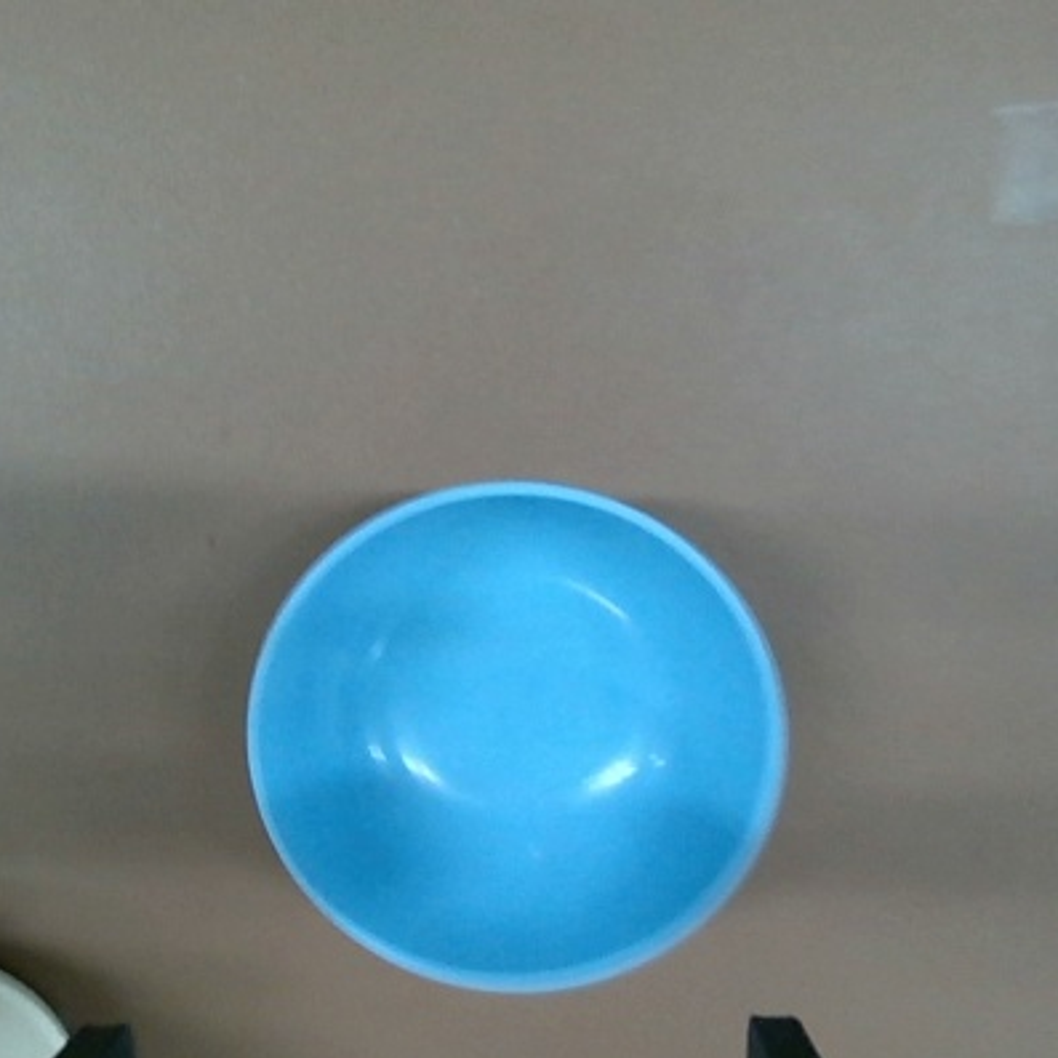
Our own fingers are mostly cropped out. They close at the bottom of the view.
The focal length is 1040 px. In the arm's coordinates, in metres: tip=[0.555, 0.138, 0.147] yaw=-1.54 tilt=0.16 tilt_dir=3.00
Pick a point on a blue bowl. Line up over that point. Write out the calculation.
Blue bowl: at (518, 718)
Spot straight below the gripper: (490, 739)
Error right in the image ≈ 0.008 m
Error up in the image ≈ 0.006 m
Image right, in the arm's axes = (cos(yaw), sin(yaw)) = (cos(-1.54), sin(-1.54)) = (0.031, -1.000)
Image up, in the arm's axes = (-sin(yaw), cos(yaw)) = (1.000, 0.031)
Move = error right · image right + error up · image up = 0.008 · (0.031, -1.000) + 0.006 · (1.000, 0.031) = (0.006, -0.008) m
New position = tip + move = (0.555, 0.138) + (0.006, -0.008) = (0.561, 0.130) m
Distance to move = √(0.006² + (-0.008)²) = 0.010 m
Lined up already (within 0.02 m)? 0.010 < 0.02, so yes
